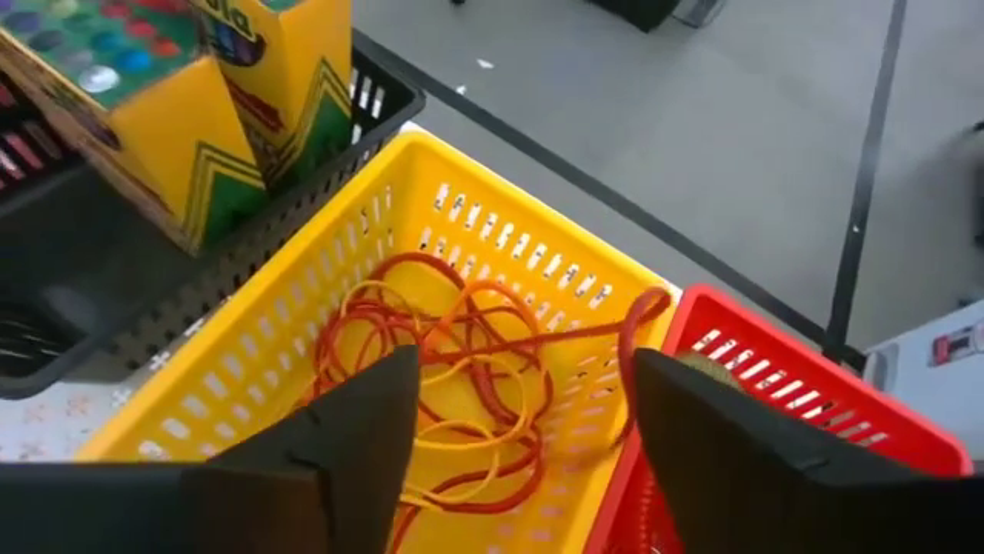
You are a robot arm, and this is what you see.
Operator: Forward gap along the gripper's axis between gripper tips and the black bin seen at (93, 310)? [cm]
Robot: about 6 centimeters
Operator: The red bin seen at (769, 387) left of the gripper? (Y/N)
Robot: N
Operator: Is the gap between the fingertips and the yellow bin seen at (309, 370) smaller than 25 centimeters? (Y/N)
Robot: Y
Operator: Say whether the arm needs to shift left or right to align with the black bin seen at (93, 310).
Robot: left
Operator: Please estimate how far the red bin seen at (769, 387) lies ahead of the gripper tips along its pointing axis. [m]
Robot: about 0.07 meters
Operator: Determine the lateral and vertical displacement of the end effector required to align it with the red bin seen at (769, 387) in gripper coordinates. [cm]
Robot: right: 10 centimeters, down: 5 centimeters
